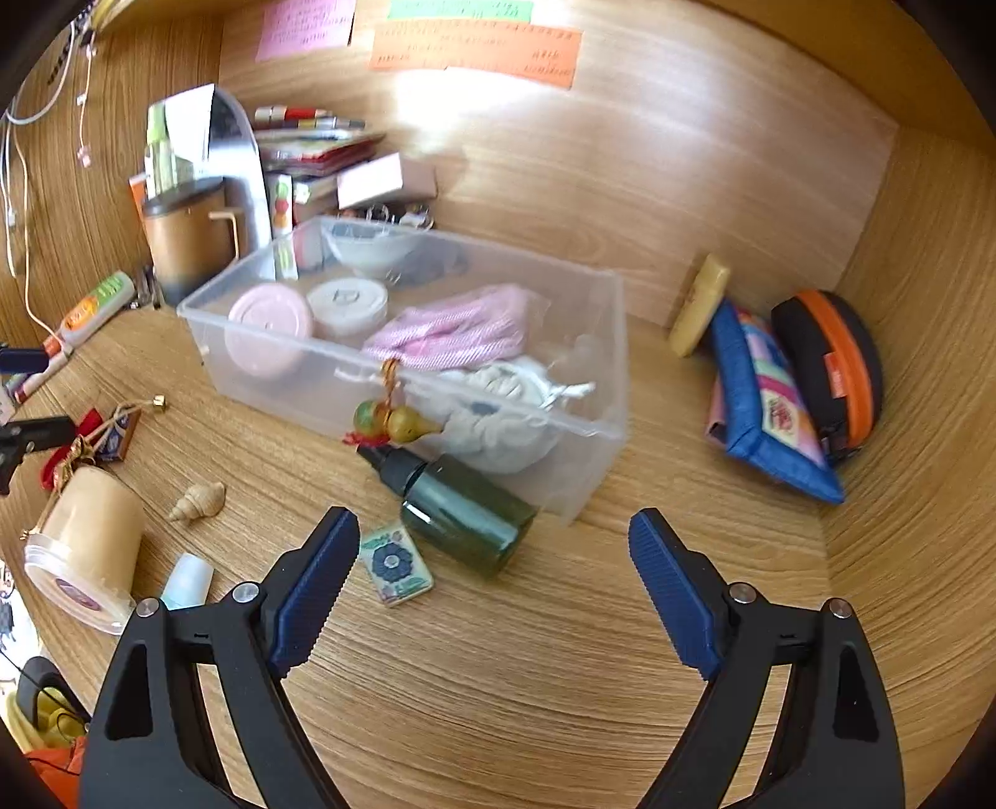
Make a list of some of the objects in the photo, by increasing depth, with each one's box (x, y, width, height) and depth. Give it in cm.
seashell: [167, 482, 59, 40]; 15.9 cm
dark green bottle: [357, 446, 180, 130]; 16.6 cm
clear plastic storage box: [178, 218, 449, 303]; 18.6 cm
blue pouch: [710, 300, 134, 204]; 20.7 cm
pink striped cloth: [363, 284, 172, 86]; 21.2 cm
pink round container: [225, 283, 89, 96]; 21.3 cm

